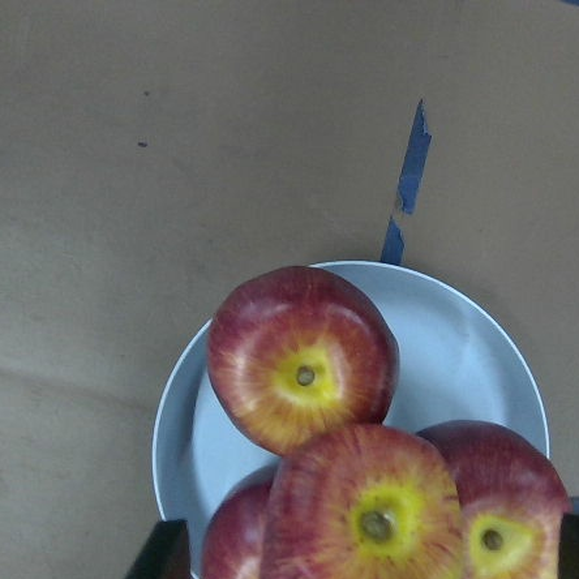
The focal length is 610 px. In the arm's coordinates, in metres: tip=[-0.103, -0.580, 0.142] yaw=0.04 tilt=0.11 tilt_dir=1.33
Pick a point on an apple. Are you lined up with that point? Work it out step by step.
Apple: pixel (363, 527)
Spot straight below the gripper: (366, 515)
Gap right in the picture ≈ -0.001 m
Gap up in the picture ≈ -0.004 m
Picture right, in the arm's axes = (cos(yaw), sin(yaw)) = (cos(0.04), sin(0.04)) = (0.999, 0.040)
Picture up, in the arm's axes = (-sin(yaw), cos(yaw)) = (-0.040, 0.999)
Move = gap right * picture right + gap up * picture up = -0.001 * (0.999, 0.040) + (-0.004) * (-0.040, 0.999) = (-0.001, -0.004) m
Target = tip + move = (-0.103, -0.580) + (-0.001, -0.004) = (-0.104, -0.584) m
Length of the move = sqrt((-0.001)^2 + (-0.004)^2) = 0.004 m
Lined up (within 0.02 m)? 0.004 < 0.02, so yes
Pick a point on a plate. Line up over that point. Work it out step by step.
Plate: pixel (467, 352)
Spot straight below the gripper: (366, 515)
Gap right in the picture ≈ 0.058 m
Gap up in the picture ≈ 0.039 m
Picture right, in the arm's axes = (cos(yaw), sin(yaw)) = (cos(0.04), sin(0.04)) = (0.999, 0.040)
Picture up, in the arm's axes = (-sin(yaw), cos(yaw)) = (-0.040, 0.999)
Move = gap right * picture right + gap up * picture up = 0.058 * (0.999, 0.040) + 0.039 * (-0.040, 0.999) = (0.056, 0.041) m
Target = tip + move = (-0.103, -0.580) + (0.056, 0.041) = (-0.047, -0.539) m
Length of the move = sqrt(0.056^2 + 0.041^2) = 0.069 m
Lined up already (within 0.02 m)? 0.069 >= 0.02, so no
